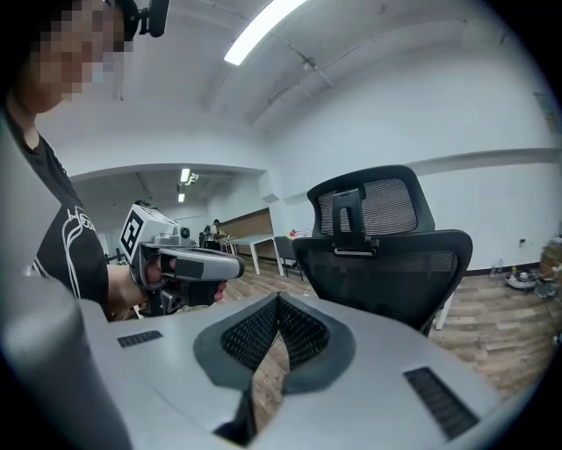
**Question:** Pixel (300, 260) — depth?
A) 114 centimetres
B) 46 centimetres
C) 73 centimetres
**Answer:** B) 46 centimetres

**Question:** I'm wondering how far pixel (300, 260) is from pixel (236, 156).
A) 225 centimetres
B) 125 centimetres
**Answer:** A) 225 centimetres

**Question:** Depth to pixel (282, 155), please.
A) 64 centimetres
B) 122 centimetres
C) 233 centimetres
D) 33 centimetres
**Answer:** C) 233 centimetres

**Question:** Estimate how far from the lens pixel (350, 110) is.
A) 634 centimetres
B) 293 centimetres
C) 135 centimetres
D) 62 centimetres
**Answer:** C) 135 centimetres

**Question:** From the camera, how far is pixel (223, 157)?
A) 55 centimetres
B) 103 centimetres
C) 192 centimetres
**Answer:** C) 192 centimetres

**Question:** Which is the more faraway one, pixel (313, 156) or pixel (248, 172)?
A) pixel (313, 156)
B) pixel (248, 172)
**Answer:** B) pixel (248, 172)

